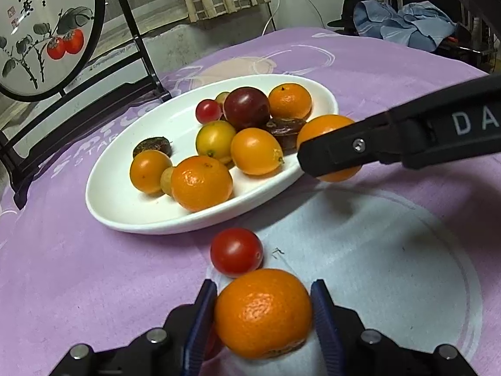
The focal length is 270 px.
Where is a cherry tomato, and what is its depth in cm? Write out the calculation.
Location: (236, 252)
Edges: (211, 261), (260, 241)
Size in pixels = sqrt((260 - 211)^2 + (261 - 241)^2) = 53 px
True size: about 3.1 cm
Depth = focal length * true size / size in pixels = 270 * 3.1 / 53 = 15.8 cm
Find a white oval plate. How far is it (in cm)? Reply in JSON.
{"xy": [110, 206], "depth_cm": 21.2}
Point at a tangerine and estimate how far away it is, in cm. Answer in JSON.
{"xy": [262, 313], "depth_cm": 10.1}
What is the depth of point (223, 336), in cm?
10.5
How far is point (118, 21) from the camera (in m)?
0.745
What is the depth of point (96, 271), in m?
0.187
